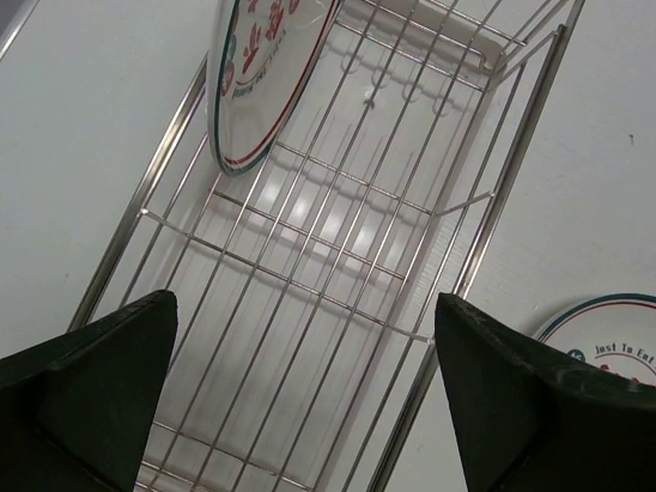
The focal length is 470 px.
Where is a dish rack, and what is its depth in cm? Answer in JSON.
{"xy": [307, 266], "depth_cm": 37.3}
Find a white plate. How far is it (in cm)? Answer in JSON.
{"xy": [279, 2], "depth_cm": 28.0}
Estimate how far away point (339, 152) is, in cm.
38.3
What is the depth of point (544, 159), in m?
0.406
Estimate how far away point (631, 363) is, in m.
0.384
